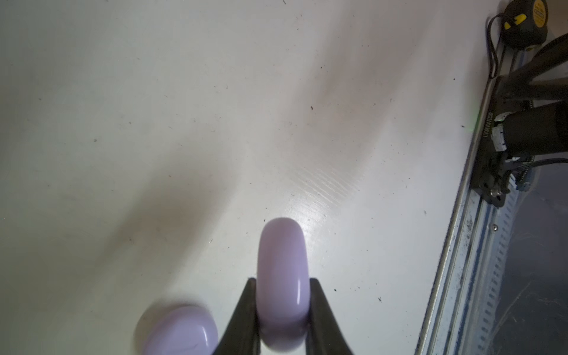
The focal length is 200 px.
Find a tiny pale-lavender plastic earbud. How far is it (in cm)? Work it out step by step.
Position in the image: (282, 276)
Opposite edges: (256, 284), (309, 284)
Apparent span = 309 - 256 = 53 px
Real span ~ 2.0 cm
Depth = focal length * real span / apparent span = 200 * 2.0 / 53 = 7.5 cm
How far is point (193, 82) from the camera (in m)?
0.164
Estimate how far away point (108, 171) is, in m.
0.141
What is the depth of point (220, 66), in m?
0.172
